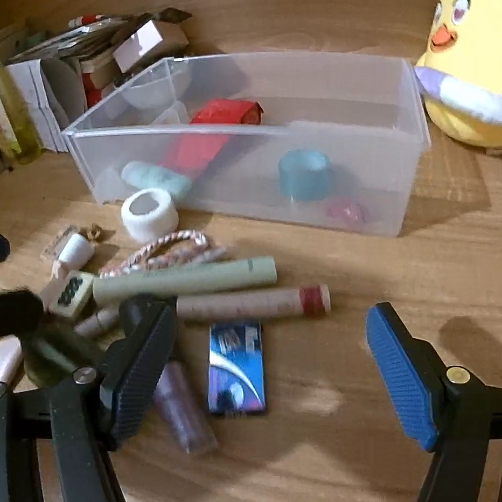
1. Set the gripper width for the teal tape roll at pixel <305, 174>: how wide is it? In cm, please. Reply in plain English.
The width of the teal tape roll at pixel <305, 174> is 3.1 centimetres.
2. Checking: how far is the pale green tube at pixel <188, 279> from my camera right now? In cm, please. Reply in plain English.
The pale green tube at pixel <188, 279> appears at a camera distance of 18.0 centimetres.
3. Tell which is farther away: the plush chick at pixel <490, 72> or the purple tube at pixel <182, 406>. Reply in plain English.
Of the plush chick at pixel <490, 72> and the purple tube at pixel <182, 406>, the one farther from the camera is the plush chick.
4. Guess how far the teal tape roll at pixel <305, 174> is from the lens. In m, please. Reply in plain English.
The distance between the lens and the teal tape roll at pixel <305, 174> is 0.193 metres.
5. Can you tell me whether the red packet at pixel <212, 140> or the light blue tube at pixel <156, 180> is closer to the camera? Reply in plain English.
Measured from the camera, the closer of the red packet at pixel <212, 140> and the light blue tube at pixel <156, 180> is the red packet.
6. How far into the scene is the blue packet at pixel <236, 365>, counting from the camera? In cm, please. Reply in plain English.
The blue packet at pixel <236, 365> appears at a camera distance of 15.3 centimetres.
